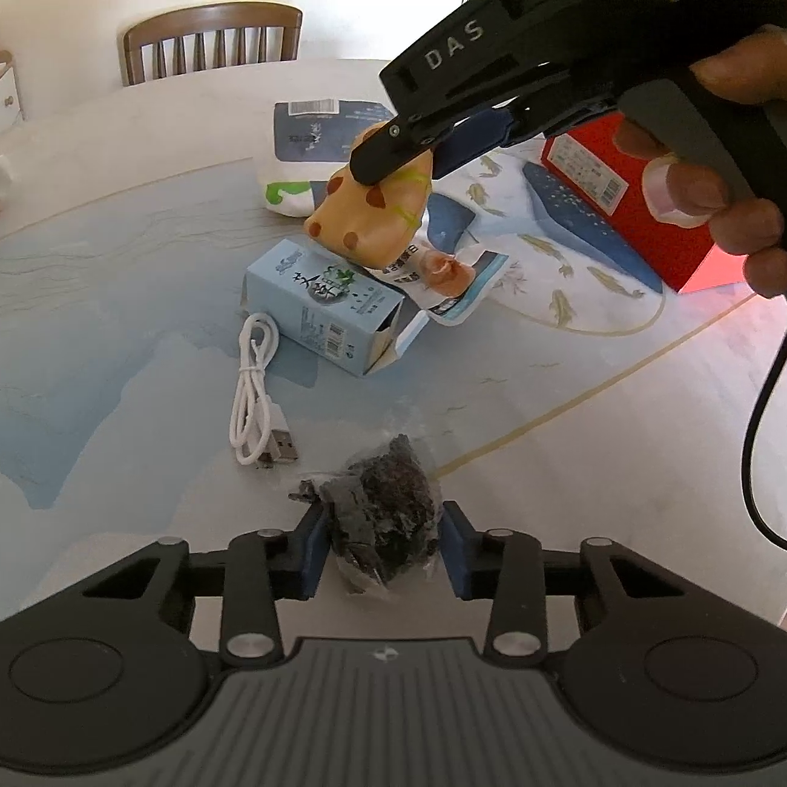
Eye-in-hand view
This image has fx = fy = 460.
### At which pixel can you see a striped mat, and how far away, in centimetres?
I'd need a view that shows the striped mat, and this one doesn't.

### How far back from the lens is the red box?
The estimated depth of the red box from the camera is 32.3 centimeters.

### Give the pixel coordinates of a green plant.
I'd need a view that shows the green plant, and this one doesn't.

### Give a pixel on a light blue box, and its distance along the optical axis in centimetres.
<325, 306>, 19.2 centimeters

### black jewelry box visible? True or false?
False.

